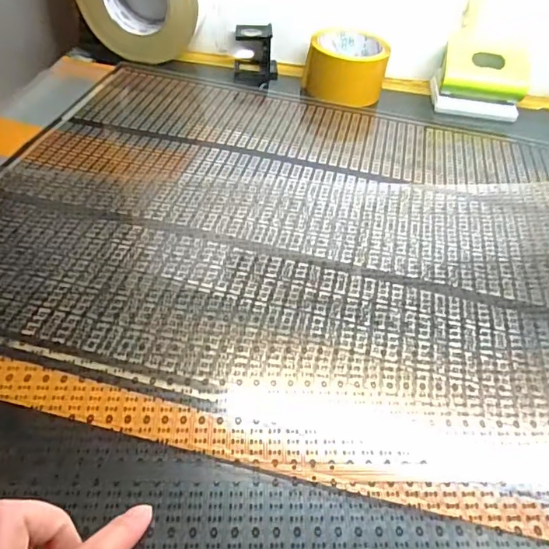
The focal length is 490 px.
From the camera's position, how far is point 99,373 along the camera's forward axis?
290mm

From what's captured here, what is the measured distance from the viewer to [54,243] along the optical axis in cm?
36.9

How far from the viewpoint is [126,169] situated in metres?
0.44

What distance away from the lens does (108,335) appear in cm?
31.0

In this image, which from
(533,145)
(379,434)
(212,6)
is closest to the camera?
(379,434)

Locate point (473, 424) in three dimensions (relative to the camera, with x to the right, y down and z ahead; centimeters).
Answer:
(11.7, 8.8, 28.8)

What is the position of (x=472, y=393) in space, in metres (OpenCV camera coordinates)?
(0.122, 0.073, 0.302)

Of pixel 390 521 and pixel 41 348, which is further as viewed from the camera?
pixel 41 348

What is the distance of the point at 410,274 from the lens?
37.3 cm

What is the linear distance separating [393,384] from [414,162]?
0.887 ft

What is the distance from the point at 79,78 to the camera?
589 mm

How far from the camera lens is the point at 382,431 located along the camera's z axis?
280mm

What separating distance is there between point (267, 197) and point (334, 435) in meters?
0.22

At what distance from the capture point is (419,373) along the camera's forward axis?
0.31 m

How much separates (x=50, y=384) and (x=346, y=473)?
0.573 feet

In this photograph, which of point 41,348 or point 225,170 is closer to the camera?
point 41,348

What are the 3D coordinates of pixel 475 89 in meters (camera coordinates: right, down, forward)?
(0.241, -0.222, 0.587)

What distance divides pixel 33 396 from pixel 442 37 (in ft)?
2.06

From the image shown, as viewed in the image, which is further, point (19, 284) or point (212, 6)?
point (212, 6)

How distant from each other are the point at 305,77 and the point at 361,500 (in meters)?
0.50

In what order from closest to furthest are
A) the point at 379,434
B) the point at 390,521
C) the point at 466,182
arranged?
the point at 390,521 → the point at 379,434 → the point at 466,182

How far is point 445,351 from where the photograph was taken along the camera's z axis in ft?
1.06

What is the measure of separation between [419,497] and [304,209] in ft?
0.80
